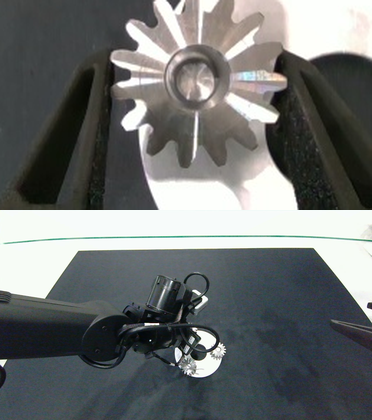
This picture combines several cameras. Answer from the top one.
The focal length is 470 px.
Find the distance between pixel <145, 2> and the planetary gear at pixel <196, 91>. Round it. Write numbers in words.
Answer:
Six centimetres.
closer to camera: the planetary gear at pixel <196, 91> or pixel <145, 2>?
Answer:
The planetary gear at pixel <196, 91>.
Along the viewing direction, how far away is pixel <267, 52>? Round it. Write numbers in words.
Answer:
Eleven centimetres.
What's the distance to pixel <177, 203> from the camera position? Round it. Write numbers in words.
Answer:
Sixteen centimetres.
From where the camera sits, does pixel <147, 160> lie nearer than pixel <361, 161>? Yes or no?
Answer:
No.
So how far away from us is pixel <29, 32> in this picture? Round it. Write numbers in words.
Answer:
Sixteen centimetres.
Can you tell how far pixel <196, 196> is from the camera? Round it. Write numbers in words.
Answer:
Sixteen centimetres.
